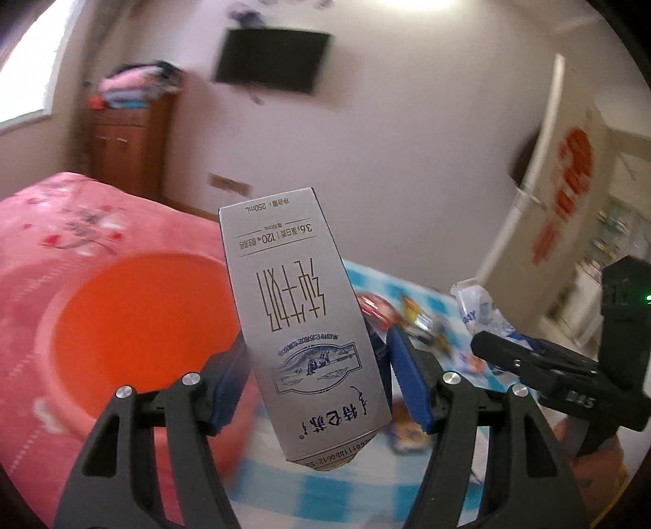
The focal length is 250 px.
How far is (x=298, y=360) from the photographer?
0.098 m

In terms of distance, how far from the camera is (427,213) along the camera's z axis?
1449 millimetres

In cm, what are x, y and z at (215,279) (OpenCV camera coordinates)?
(-11.6, 1.5, 25.5)

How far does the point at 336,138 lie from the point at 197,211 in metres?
1.194

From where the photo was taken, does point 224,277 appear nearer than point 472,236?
Yes

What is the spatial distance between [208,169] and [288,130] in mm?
678

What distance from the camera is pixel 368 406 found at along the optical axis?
9.5 centimetres

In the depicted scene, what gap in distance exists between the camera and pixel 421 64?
1.012 m

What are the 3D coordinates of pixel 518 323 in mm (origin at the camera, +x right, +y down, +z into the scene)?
(1488, 435, 1425)

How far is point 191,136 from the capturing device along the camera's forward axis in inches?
58.78

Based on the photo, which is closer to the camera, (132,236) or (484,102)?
(132,236)

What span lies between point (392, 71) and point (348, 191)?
2.703ft

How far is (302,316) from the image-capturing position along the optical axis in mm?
103

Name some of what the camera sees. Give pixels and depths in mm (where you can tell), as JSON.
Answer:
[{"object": "white milk carton", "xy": [297, 322], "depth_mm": 102}, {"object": "orange bin", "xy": [134, 325], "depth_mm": 223}, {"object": "pink bed", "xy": [52, 220]}, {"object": "bottle", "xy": [477, 305]}]

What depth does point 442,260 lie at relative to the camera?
1.569m

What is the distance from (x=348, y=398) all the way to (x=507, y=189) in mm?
1736

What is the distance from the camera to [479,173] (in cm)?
124.5
